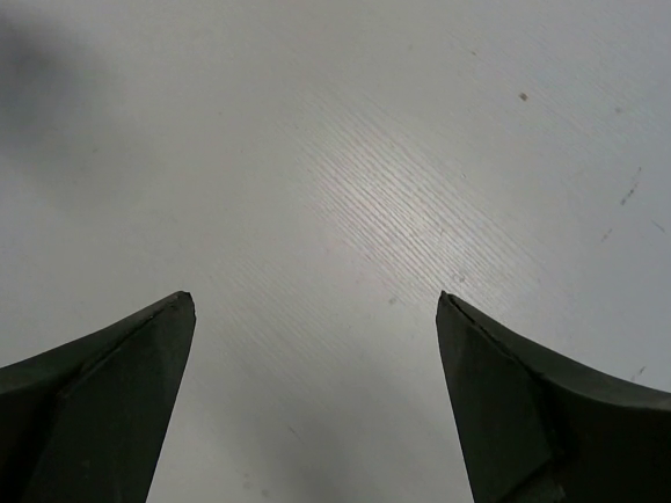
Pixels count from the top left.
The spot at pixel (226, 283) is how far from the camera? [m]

0.379 metres

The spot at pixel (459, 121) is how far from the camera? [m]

0.372 metres

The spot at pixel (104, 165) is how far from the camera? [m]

0.407 metres

